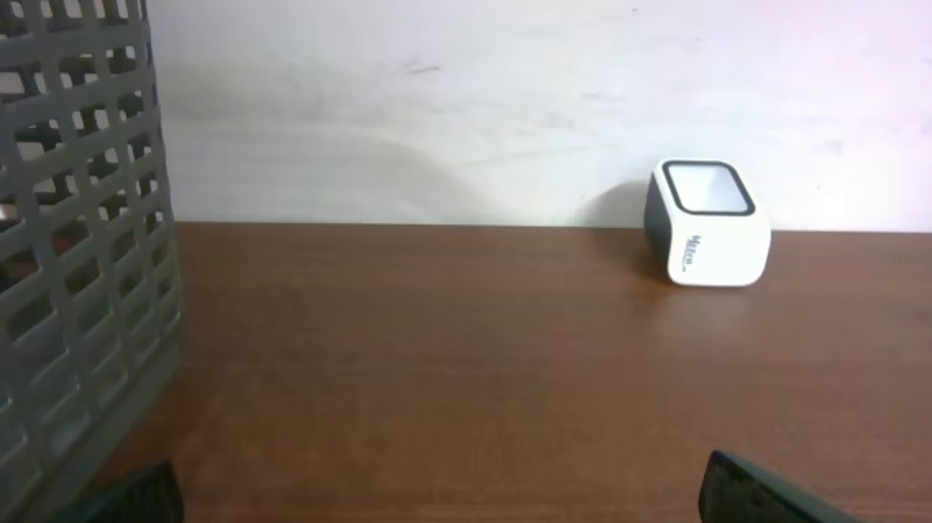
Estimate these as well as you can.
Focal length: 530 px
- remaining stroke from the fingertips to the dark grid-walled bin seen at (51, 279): 14.6 centimeters
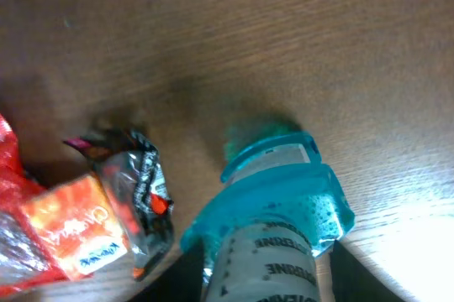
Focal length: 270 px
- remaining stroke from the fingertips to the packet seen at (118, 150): 12.5 centimeters
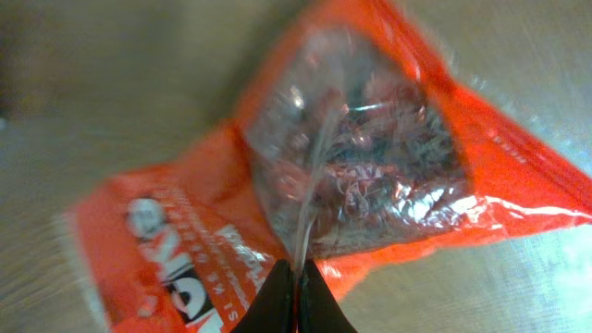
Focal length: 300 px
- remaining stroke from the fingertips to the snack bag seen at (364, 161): 4.5 centimeters
